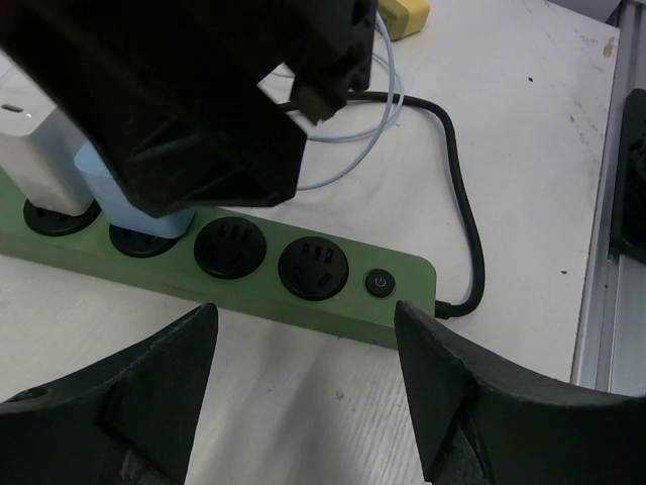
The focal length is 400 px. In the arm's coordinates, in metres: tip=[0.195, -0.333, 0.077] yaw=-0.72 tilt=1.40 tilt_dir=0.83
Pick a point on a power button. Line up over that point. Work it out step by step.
Power button: at (380, 282)
Spot straight below the gripper: (299, 362)
Gap right in the image ≈ 0.040 m
Gap up in the image ≈ 0.034 m
Image right, in the arm's axes = (cos(yaw), sin(yaw)) = (cos(-0.72), sin(-0.72)) = (0.752, -0.659)
Image up, in the arm's axes = (-sin(yaw), cos(yaw)) = (0.659, 0.752)
Move = gap right × image right + gap up × image up = 0.040 × (0.752, -0.659) + 0.034 × (0.659, 0.752) = (0.052, -0.001) m
Goal = tip + move = (0.195, -0.333) + (0.052, -0.001) = (0.247, -0.334) m
Length of the move = √(0.052² + (-0.001)²) = 0.052 m
Lined up to begin with (within 0.02 m)? 0.052 ≥ 0.02, so no
